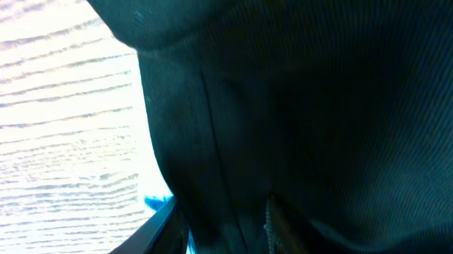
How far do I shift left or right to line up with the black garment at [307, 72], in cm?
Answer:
Just about 2.9 cm to the right.
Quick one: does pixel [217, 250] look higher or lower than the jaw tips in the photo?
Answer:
In the photo, pixel [217, 250] appears lower than the jaw tips.
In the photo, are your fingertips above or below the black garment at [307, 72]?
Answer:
In the photo, the fingertips are below the black garment at [307, 72].
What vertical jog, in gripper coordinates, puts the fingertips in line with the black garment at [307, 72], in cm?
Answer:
Move 4.9 cm up.
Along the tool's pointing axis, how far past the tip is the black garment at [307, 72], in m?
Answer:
I'd say 0.015 m.
